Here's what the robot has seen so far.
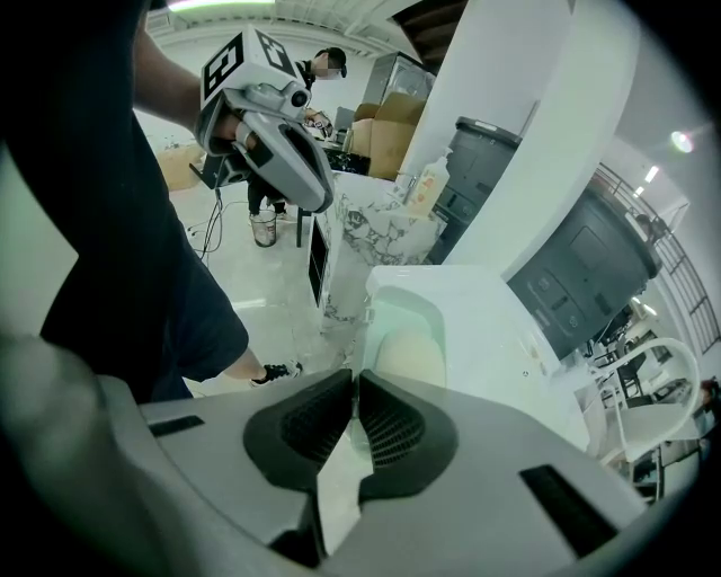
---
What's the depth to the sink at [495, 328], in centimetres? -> 33.2 cm.
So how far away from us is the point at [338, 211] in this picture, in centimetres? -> 51.9 cm.
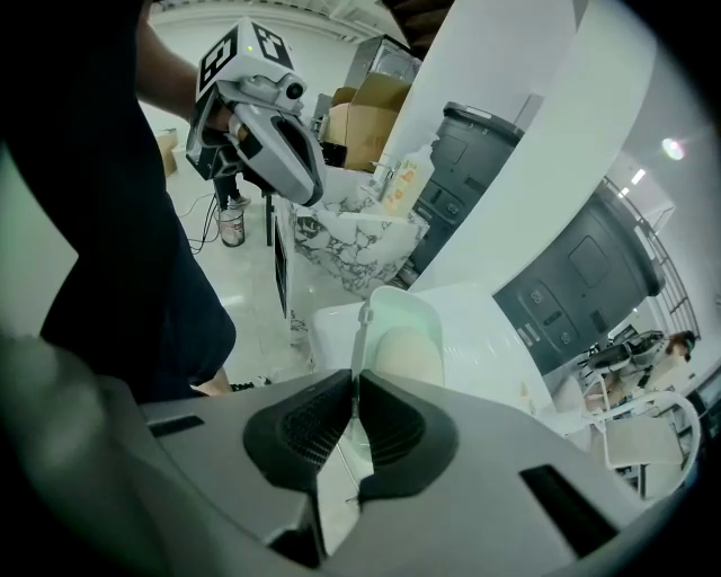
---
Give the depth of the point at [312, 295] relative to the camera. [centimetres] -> 59.7 cm.
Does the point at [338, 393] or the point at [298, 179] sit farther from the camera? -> The point at [298, 179].
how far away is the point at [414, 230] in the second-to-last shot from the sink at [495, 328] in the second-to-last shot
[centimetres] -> 43.7 cm.
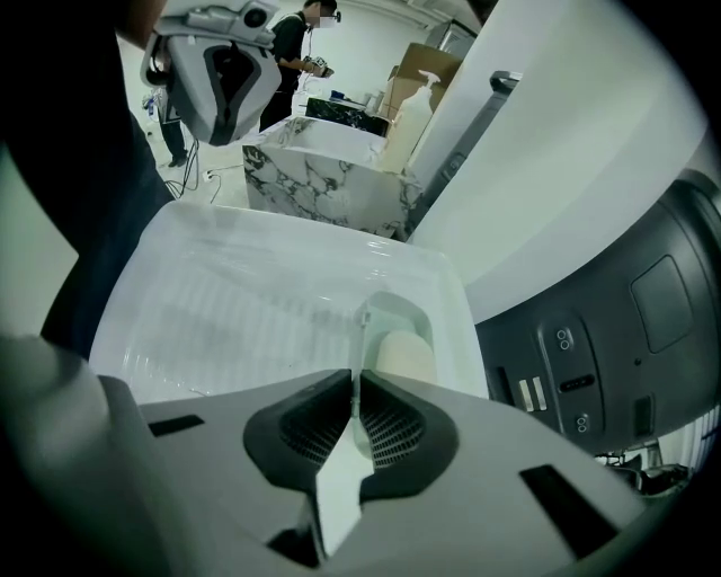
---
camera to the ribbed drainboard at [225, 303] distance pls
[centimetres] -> 16.8 cm.
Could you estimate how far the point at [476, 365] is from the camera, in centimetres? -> 18.1 cm.
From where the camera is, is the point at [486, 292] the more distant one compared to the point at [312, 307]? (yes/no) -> Yes.
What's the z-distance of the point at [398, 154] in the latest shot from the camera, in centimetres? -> 39.1 cm.
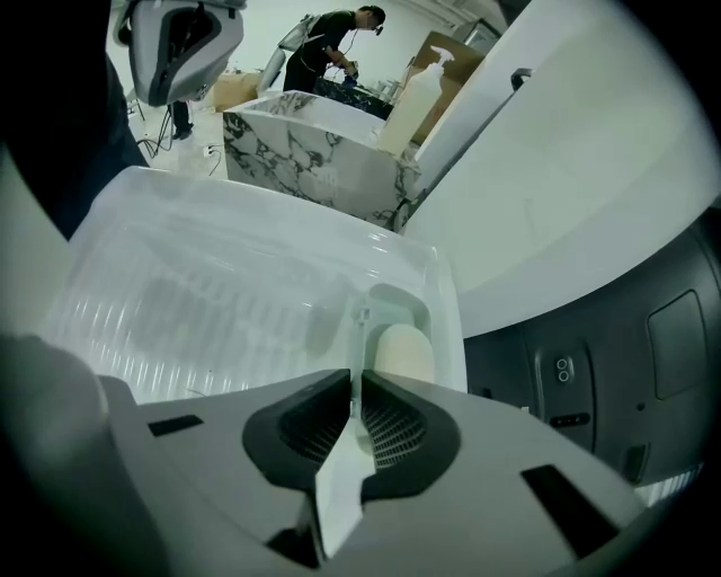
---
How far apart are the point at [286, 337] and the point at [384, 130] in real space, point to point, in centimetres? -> 47.6 cm.
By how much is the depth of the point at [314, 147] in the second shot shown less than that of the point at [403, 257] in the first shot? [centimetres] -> 59.3 cm.
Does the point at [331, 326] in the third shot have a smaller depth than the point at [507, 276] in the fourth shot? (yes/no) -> No.
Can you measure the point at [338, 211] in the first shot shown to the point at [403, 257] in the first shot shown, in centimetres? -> 35.2 cm.
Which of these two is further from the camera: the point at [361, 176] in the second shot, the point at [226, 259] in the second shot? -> The point at [226, 259] in the second shot.
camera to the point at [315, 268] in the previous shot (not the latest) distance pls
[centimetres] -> 21.2 cm.
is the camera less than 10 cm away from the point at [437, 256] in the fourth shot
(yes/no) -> No.
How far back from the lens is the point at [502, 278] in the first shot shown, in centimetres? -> 52.5 cm.
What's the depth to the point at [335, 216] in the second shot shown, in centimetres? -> 37.6 cm.
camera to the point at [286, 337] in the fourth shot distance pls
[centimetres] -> 15.6 cm.
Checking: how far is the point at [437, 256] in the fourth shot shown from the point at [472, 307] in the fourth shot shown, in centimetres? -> 8.8 cm.
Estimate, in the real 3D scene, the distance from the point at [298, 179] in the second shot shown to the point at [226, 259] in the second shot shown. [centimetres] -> 134.0 cm.
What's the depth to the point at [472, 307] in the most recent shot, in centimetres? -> 21.2 cm.
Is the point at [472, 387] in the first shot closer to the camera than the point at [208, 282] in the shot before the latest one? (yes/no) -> No.
